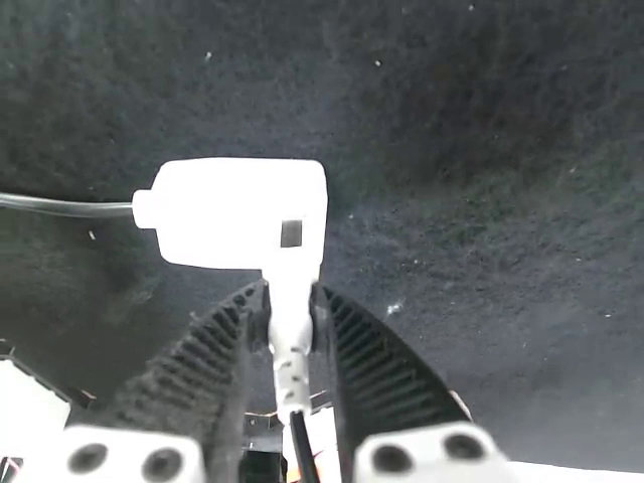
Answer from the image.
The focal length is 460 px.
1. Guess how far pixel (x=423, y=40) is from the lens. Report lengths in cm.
Around 10.9 cm
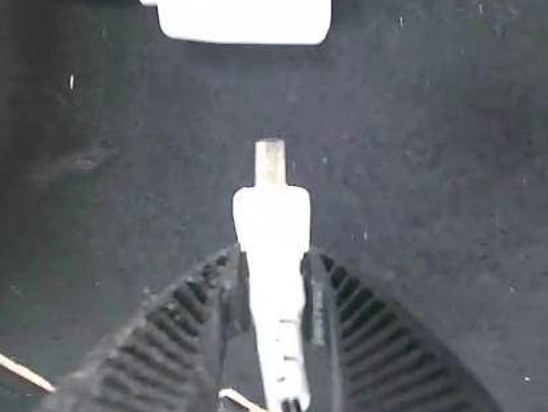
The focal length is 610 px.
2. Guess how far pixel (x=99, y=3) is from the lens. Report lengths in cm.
Around 18.8 cm
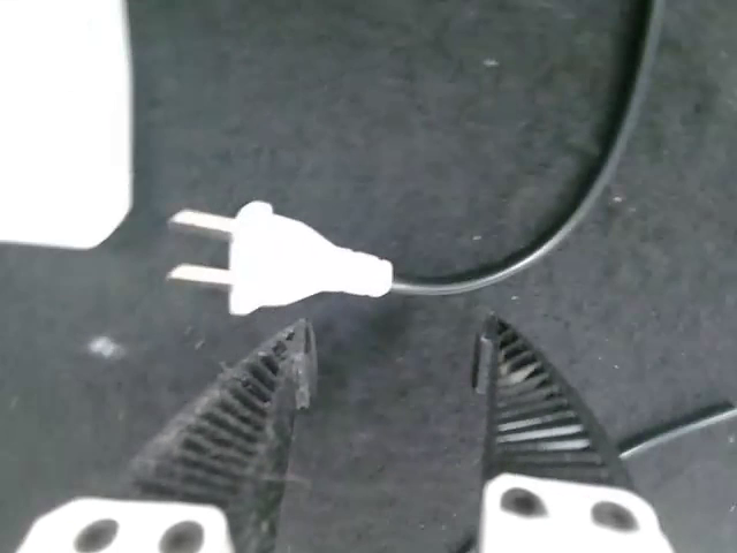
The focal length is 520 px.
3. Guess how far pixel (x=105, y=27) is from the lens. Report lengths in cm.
Around 9.7 cm
